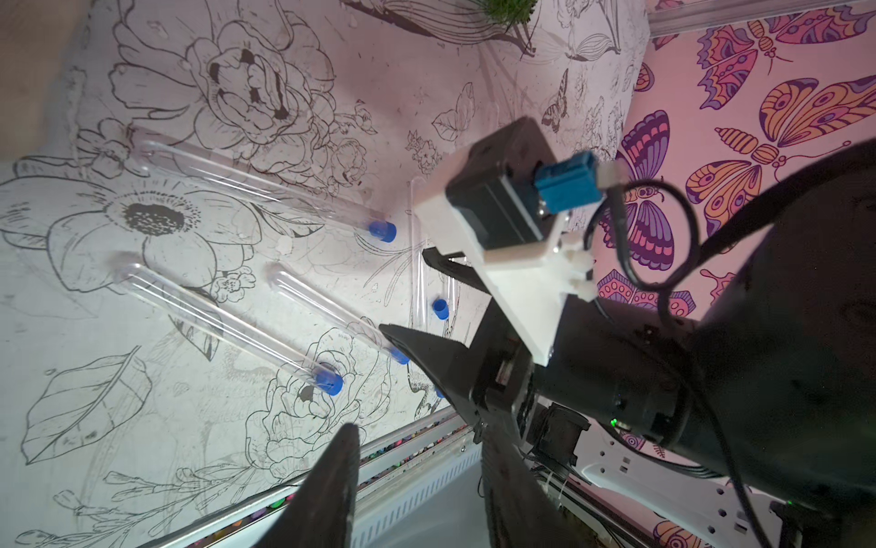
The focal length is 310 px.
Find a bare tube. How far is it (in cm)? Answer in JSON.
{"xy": [138, 280], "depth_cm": 15.3}
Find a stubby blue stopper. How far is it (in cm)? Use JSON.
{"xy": [381, 229], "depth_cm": 24.4}
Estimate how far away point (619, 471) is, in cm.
38.1
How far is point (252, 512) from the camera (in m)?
0.233
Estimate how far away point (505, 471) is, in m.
0.080
